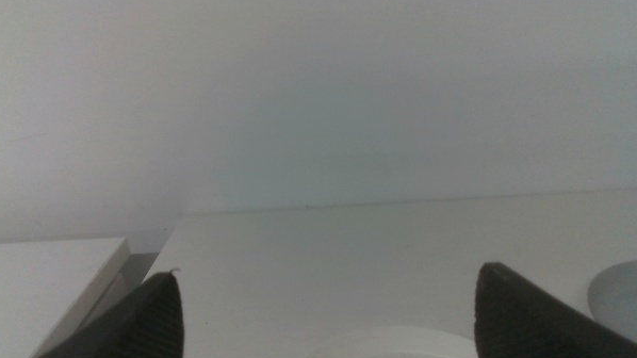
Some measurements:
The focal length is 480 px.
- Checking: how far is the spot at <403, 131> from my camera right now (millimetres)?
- 629mm
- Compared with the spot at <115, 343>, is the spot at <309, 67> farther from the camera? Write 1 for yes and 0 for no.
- 1
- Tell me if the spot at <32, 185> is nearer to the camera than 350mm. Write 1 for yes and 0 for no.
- 0
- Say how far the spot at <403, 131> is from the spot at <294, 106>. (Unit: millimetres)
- 145mm
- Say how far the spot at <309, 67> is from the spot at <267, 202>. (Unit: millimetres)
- 195mm
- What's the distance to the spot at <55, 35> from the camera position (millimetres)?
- 585mm
